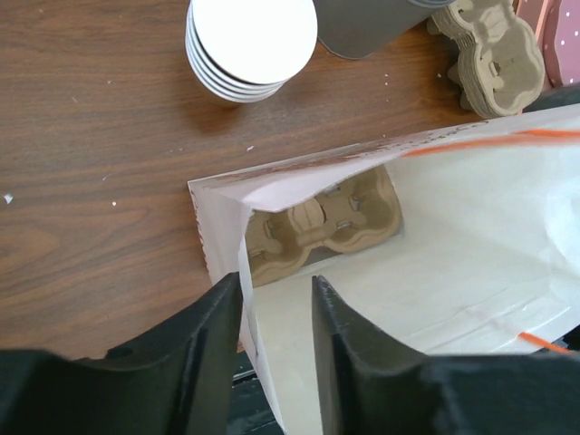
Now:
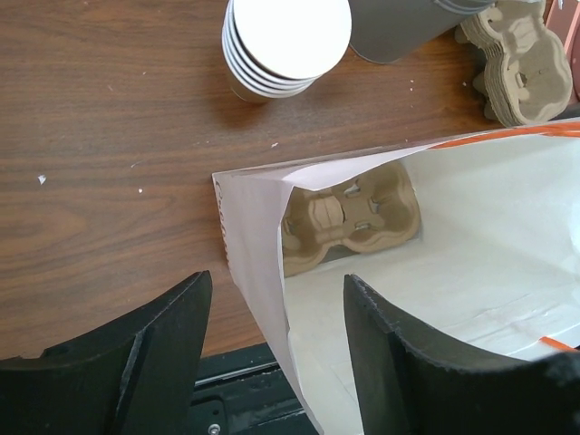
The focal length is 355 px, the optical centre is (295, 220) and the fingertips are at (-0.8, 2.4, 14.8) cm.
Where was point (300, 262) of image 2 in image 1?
[282, 266]
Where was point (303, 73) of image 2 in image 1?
[270, 79]
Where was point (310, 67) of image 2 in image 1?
[277, 72]
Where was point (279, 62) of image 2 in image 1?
[245, 68]
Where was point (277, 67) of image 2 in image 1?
[243, 73]
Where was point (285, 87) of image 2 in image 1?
[253, 92]
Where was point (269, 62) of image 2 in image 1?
[234, 69]
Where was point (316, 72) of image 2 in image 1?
[285, 75]
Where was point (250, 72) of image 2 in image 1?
[217, 79]
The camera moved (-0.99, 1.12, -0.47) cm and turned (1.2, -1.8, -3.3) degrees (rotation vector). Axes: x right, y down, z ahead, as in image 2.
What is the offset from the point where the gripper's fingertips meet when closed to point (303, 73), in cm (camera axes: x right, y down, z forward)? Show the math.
Same point in image 1: (270, 79)
Lens distortion: small
Without the rotation = (270, 79) rotated by (-1.2, 1.8, 3.3) degrees = (289, 87)
Shift in x = 289 - 303 = -14 px
Pixels from centre = 289 - 295 = -6 px
Depth = (focal length * move right - pixels from centre * move ahead) / shift = (355 * (-0.99) - (-6) * (-0.47)) / (-14) = (-351.45 - 2.82) / (-14) = -354.27 / (-14) = 25.3 cm
Right of the camera = (x - centre x) * depth / focal length = (303 - 295) * 25.3 / 355 = 0.6 cm
Down from the camera = (y - centre y) * depth / focal length = (73 - 220) * 25.3 / 355 = -10.5 cm
Offset = (right, down, depth) - fingertips = (0.6, -10.5, 25.3) - (-0.8, 2.4, 14.8) = (1.4, -12.9, 10.5) cm
If I closed now, would that point be between the fingertips? no
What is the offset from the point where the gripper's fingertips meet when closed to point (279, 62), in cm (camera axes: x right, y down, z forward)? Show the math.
Same point in image 1: (245, 68)
Lens distortion: small
Without the rotation = (245, 68) rotated by (-1.2, 1.8, 3.3) degrees = (265, 75)
Shift in x = 265 - 279 = -14 px
Pixels from centre = 265 - 295 = -30 px
Depth = (focal length * move right - pixels from centre * move ahead) / shift = (355 * (-0.99) - (-30) * (-0.47)) / (-14) = (-351.45 - 14.1) / (-14) = -365.55 / (-14) = 26.1 cm
Right of the camera = (x - centre x) * depth / focal length = (279 - 295) * 26.1 / 355 = -1.2 cm
Down from the camera = (y - centre y) * depth / focal length = (62 - 220) * 26.1 / 355 = -11.6 cm
Offset = (right, down, depth) - fingertips = (-1.2, -11.6, 26.1) - (-0.8, 2.4, 14.8) = (-0.4, -14.0, 11.3) cm
If I closed now, would that point be between the fingertips? no
